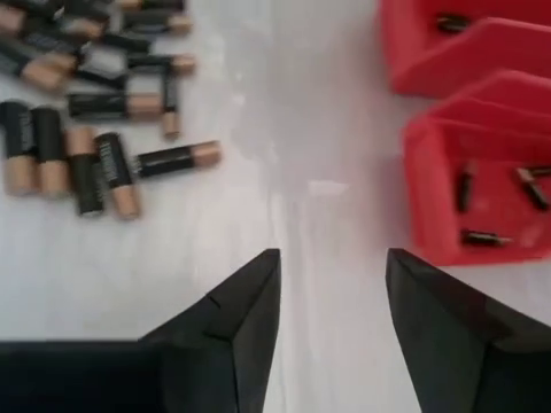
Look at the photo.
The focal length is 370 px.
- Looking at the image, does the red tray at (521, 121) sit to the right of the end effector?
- Yes
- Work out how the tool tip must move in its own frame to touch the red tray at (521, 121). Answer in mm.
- Right: 137 millimetres, then up: 21 millimetres, then forward: 155 millimetres
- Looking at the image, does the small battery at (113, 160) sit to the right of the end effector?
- No
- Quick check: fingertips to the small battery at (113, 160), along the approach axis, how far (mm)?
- 102 millimetres
